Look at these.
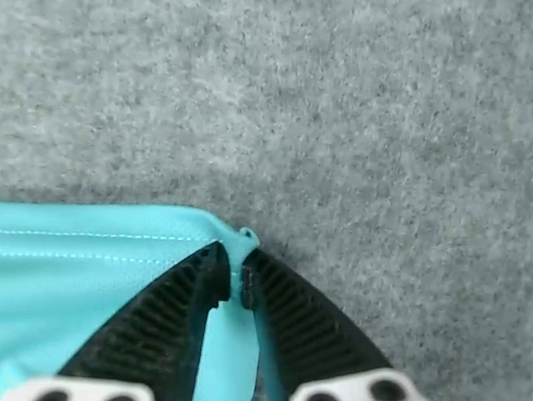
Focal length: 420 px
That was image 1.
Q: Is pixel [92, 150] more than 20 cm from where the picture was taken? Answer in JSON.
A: {"estimate": false}
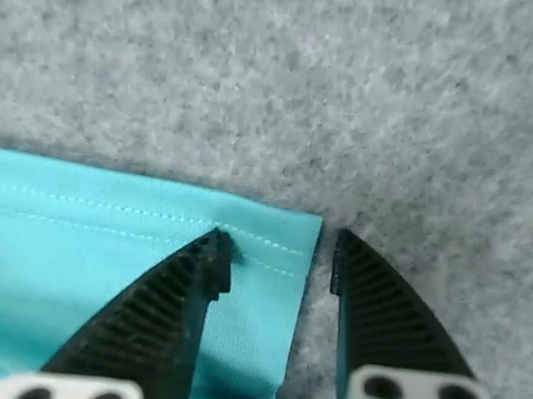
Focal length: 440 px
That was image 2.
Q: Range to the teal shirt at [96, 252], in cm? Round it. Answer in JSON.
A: {"estimate_cm": 13}
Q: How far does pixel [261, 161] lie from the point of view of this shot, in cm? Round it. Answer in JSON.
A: {"estimate_cm": 11}
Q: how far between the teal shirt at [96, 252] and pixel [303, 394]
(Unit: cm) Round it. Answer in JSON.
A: {"estimate_cm": 8}
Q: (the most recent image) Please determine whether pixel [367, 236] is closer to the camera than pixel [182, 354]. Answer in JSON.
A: {"estimate": false}
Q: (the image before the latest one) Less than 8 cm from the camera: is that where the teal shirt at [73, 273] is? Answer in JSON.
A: {"estimate": false}
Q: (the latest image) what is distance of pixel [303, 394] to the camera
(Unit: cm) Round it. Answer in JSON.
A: {"estimate_cm": 15}
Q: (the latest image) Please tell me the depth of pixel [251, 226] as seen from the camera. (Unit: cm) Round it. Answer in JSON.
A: {"estimate_cm": 12}
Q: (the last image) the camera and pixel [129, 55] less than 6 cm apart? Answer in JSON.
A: {"estimate": false}
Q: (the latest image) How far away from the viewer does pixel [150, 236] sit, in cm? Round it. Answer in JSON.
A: {"estimate_cm": 12}
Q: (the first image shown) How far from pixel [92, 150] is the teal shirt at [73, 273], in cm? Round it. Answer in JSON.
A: {"estimate_cm": 4}
